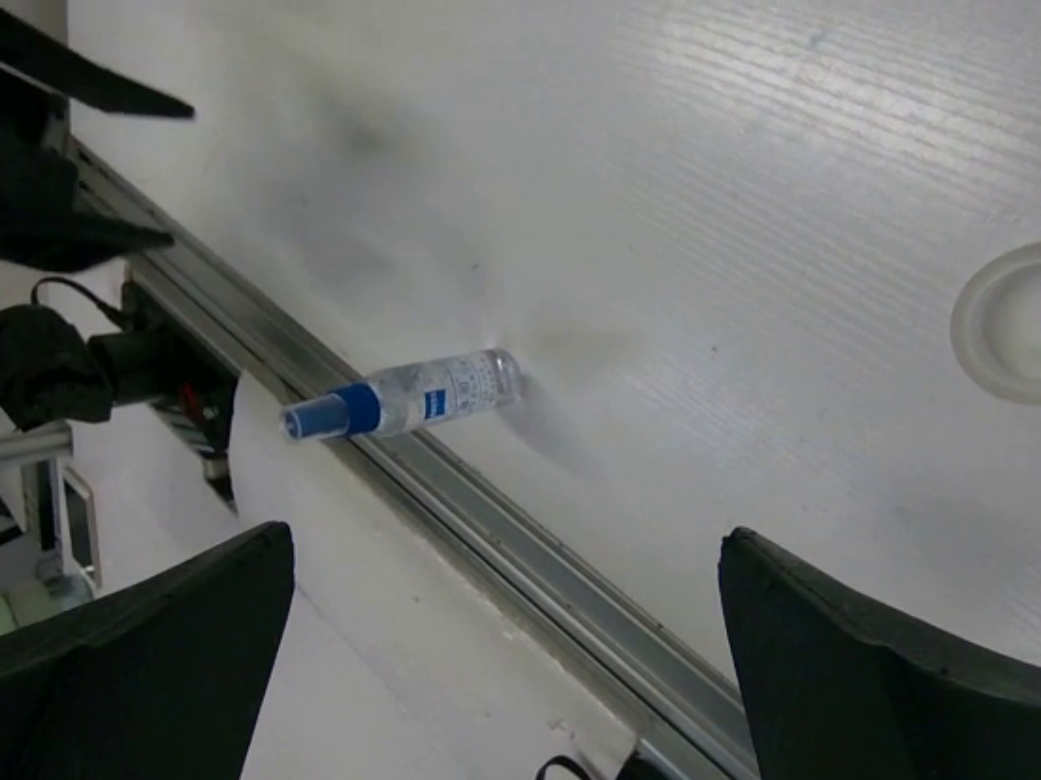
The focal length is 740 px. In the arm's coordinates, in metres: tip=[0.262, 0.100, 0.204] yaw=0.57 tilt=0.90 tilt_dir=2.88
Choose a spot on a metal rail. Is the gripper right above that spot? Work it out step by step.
Metal rail: at (652, 679)
Spot straight below the gripper: (835, 403)
Gap right in the picture ≈ -0.080 m
Gap up in the picture ≈ -0.159 m
Picture right, in the arm's axes = (cos(yaw), sin(yaw)) = (cos(0.57), sin(0.57)) = (0.842, 0.540)
Picture up, in the arm's axes = (-sin(yaw), cos(yaw)) = (-0.540, 0.842)
Move = gap right × picture right + gap up × picture up = -0.080 × (0.842, 0.540) + (-0.159) × (-0.540, 0.842) = (0.019, -0.177) m
New position = tip + move = (0.262, 0.100) + (0.019, -0.177) = (0.281, -0.077) m
Length of the move = √(0.019² + (-0.177)²) = 0.178 m
Lined up (within 0.02 m)? 0.178 ≥ 0.02, so no
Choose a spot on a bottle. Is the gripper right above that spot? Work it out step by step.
Bottle: at (396, 400)
Spot straight below the gripper: (835, 403)
Gap right in the picture ≈ -0.170 m
Gap up in the picture ≈ -0.009 m
Picture right, in the arm's axes = (cos(yaw), sin(yaw)) = (cos(0.57), sin(0.57)) = (0.842, 0.540)
Picture up, in the arm's axes = (-sin(yaw), cos(yaw)) = (-0.540, 0.842)
Move = gap right × picture right + gap up × picture up = -0.170 × (0.842, 0.540) + (-0.009) × (-0.540, 0.842) = (-0.138, -0.099) m
New position = tip + move = (0.262, 0.100) + (-0.138, -0.099) = (0.124, 0.001) m
Length of the move = √((-0.138)² + (-0.099)²) = 0.170 m
Lined up (within 0.02 m)? 0.170 ≥ 0.02, so no
